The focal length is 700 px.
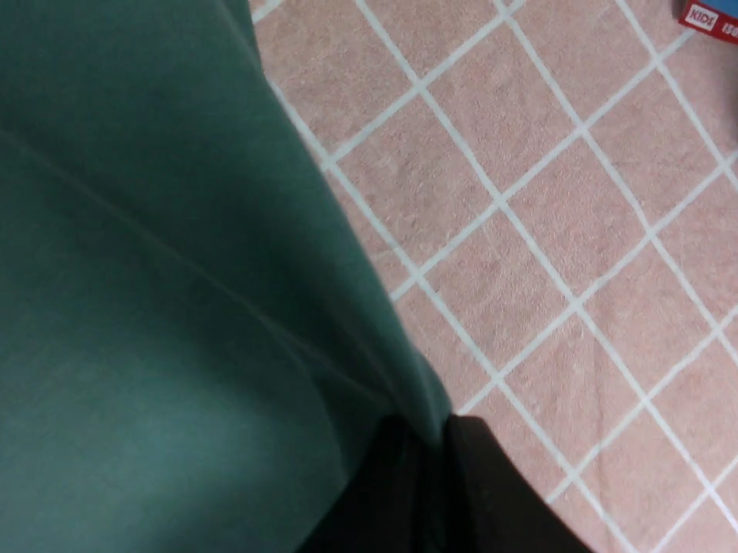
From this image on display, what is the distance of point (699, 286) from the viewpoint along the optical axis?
0.258 m

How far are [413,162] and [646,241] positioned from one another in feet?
0.306

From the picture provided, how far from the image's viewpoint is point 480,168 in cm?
23.4

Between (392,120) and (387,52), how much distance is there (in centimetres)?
2.1

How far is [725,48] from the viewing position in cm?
25.3

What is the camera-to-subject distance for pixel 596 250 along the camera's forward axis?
247 mm

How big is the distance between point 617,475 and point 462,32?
169mm

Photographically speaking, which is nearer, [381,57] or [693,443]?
[381,57]

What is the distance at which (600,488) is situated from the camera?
25.4cm

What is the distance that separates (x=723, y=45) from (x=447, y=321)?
0.478 ft

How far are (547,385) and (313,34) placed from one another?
0.467ft

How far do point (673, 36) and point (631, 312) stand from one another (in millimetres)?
101

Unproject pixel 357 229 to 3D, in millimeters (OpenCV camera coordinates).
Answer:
(-4, -15, 226)

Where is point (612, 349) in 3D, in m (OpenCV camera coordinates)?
(0.089, 0.027, 0.251)

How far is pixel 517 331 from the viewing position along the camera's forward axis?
241 millimetres

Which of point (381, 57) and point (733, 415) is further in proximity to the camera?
point (733, 415)

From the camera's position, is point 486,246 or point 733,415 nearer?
point 486,246

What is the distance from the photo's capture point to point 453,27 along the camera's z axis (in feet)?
0.752

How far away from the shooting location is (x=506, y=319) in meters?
0.240

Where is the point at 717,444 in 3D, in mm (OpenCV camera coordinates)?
(136, 65, 264)

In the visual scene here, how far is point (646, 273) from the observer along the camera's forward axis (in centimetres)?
25.2
